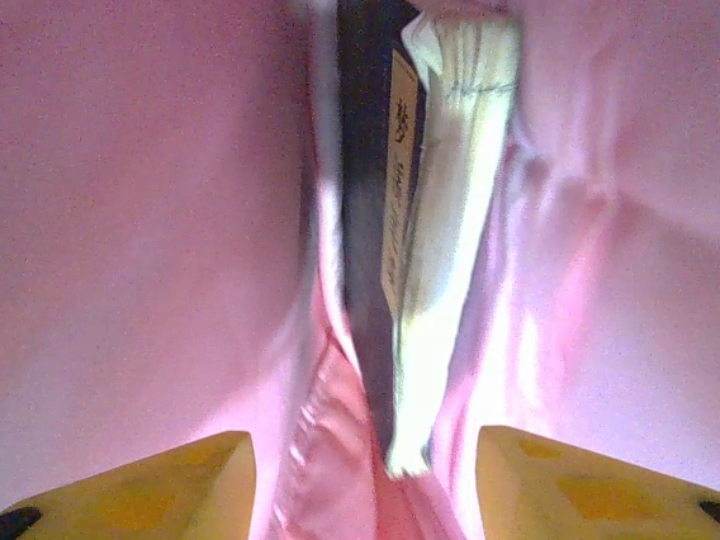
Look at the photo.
Question: what depth is the spot at pixel (213, 514) at
Answer: About 70 mm

Question: What distance separates the spot at pixel (545, 477) from the camera?
Answer: About 70 mm

Question: Along the viewing direction, how far away is the spot at pixel (546, 448)?
Answer: About 79 mm

Question: Roughly how far is the spot at pixel (216, 440) from the spot at pixel (546, 448) in the actual scene?
Answer: About 55 mm

Question: Where along the depth axis is the spot at pixel (242, 458), counting from the camera?
Answer: About 86 mm

Question: How far into the scene is the spot at pixel (151, 473), counting from the camera?
Answer: About 73 mm

